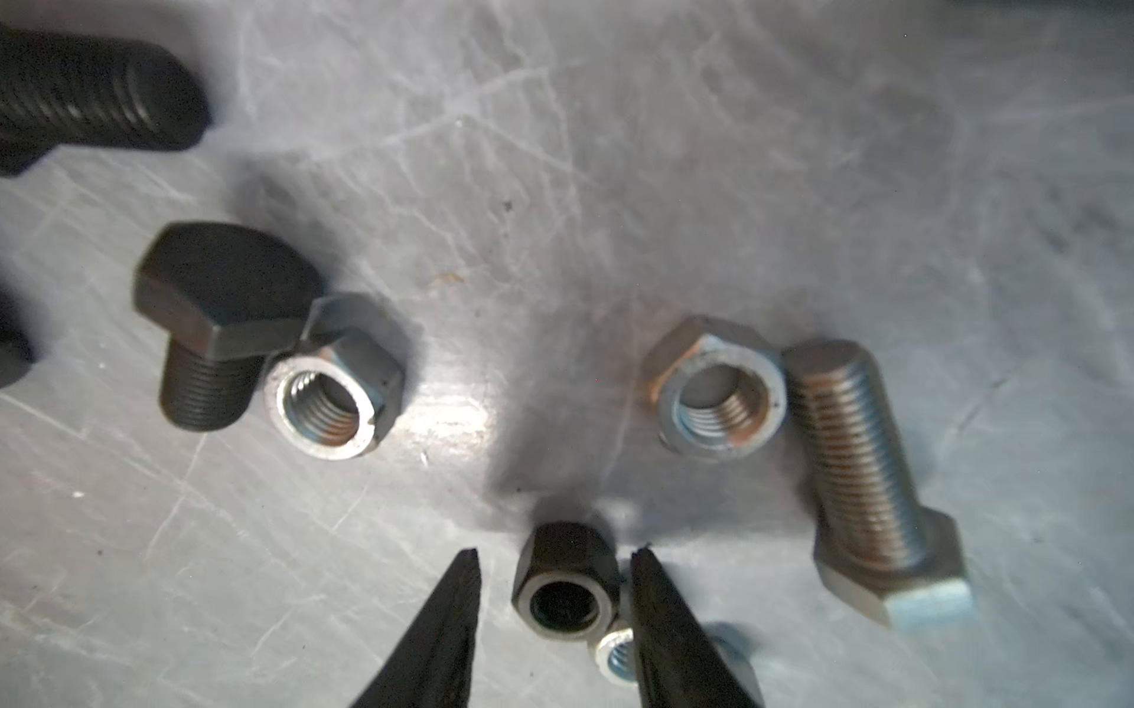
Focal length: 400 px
- If a visual-servo error is the silver bolt located at (888,544)'s pixel position minus the threaded black hex-head bolt located at (226,286)'s, does the x part of that error point right or left?
- Right
- Panning which way, left or right, would be a mistake if you want the silver nut located at (332,421) centred in the shot?
- Right
- Does `assert z(the threaded black hex-head bolt located at (226,286)) >= z(the black nut located at (564,591))` pass, with z the distance along the camera's optical axis?
- No
- A box must be placed so both the silver bolt located at (888,544) and the threaded black hex-head bolt located at (226,286) are to its left in the image. Which one should it sit just beside, the silver bolt located at (888,544) or the threaded black hex-head bolt located at (226,286)?
- The silver bolt
- Which of the threaded black hex-head bolt located at (226,286) or the black nut located at (564,591) could the wrist camera touch with a shorter straight move?
- The threaded black hex-head bolt
- In a photo editor, should I drag the silver nut located at (332,421) left or right to bring it horizontally closer to the black nut located at (564,591)?
- Right
